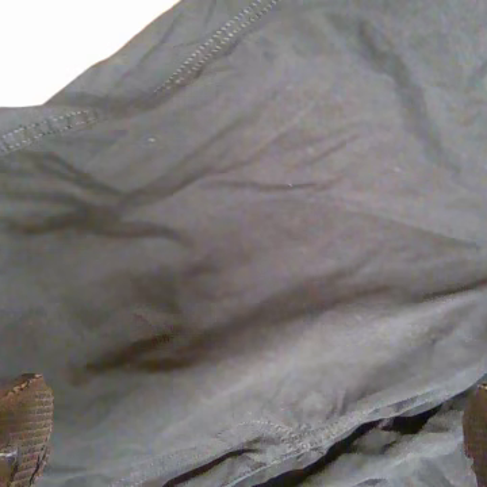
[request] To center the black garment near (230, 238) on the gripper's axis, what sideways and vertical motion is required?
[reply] left: 0.8in and down: 1.8in
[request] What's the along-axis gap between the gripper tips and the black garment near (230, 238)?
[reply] roughly 7.0in
